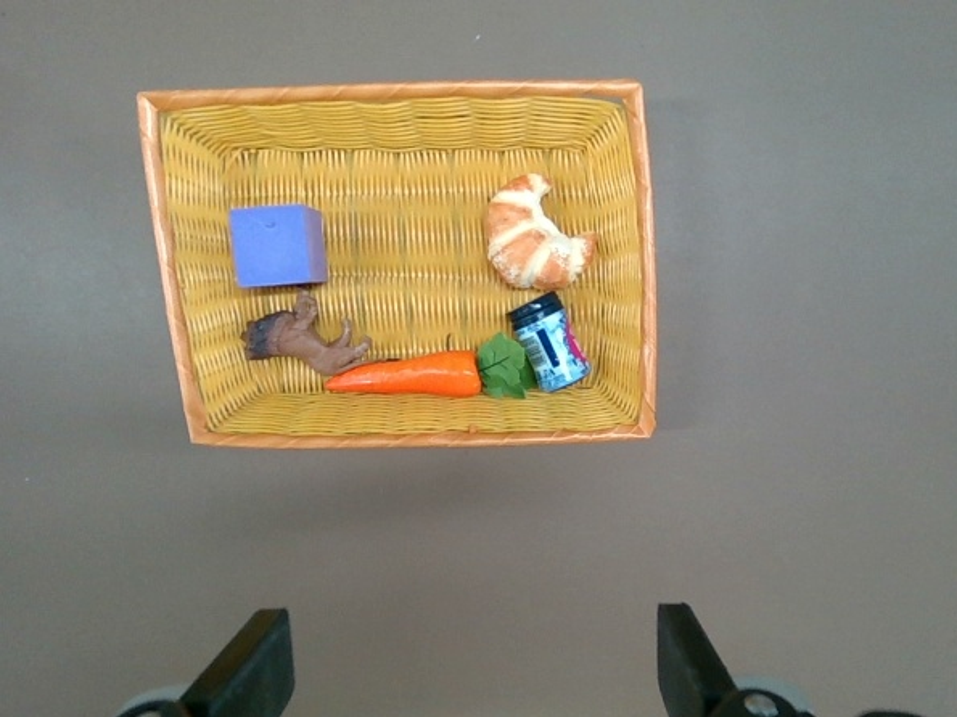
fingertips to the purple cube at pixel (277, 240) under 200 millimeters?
No.

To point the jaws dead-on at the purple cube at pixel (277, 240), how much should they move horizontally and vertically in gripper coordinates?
Left by 178 millimeters, then up by 139 millimeters.

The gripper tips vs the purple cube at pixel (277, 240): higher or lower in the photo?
Lower.

